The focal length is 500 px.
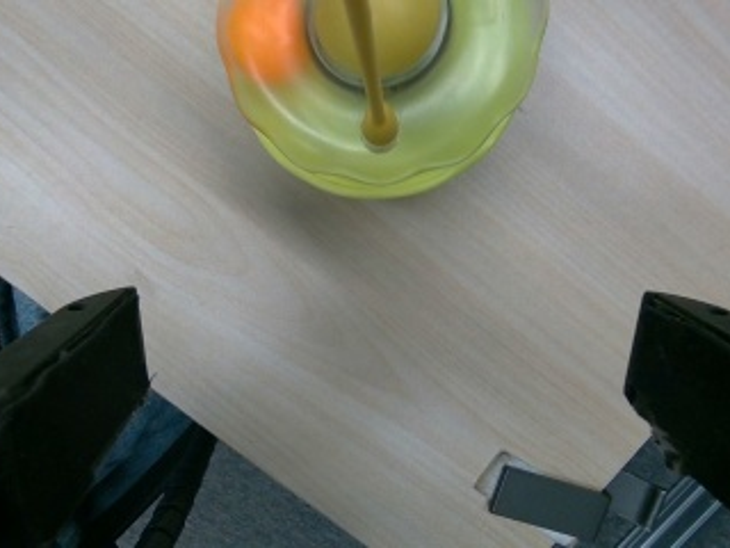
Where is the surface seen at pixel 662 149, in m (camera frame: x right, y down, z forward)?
(0.110, -0.046, 0.188)

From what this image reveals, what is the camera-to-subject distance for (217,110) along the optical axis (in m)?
0.180

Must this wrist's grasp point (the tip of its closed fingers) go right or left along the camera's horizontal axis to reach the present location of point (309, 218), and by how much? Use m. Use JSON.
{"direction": "left", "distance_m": 0.024}

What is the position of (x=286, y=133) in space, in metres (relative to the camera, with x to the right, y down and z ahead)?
(-0.021, -0.037, 0.131)

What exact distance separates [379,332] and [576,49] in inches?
4.95

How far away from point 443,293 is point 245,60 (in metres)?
0.108

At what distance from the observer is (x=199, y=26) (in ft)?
0.577

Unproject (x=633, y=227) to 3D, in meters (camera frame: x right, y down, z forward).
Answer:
(0.100, -0.018, 0.191)

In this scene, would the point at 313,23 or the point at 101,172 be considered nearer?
the point at 313,23

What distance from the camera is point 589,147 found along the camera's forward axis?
0.187 metres

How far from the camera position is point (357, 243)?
188 millimetres

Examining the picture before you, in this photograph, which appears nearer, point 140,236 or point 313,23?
point 313,23

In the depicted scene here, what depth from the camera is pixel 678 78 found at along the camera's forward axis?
185 mm

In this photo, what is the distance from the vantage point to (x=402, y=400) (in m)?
0.196

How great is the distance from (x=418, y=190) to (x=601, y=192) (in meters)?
0.088

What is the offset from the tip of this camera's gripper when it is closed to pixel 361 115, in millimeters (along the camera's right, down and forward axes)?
(-4, -47, 15)

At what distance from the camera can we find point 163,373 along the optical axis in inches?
7.57

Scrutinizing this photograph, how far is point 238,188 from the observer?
18.4 centimetres

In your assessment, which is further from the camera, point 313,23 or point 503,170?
point 503,170

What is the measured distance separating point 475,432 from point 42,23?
0.225 metres

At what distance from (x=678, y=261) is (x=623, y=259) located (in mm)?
21

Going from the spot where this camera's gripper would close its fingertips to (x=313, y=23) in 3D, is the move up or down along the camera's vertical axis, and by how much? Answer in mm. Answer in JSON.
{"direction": "up", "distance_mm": 69}

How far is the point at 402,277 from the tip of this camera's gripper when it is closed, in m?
0.078

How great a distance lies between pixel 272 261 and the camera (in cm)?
18.8

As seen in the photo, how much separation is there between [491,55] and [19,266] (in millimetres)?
184
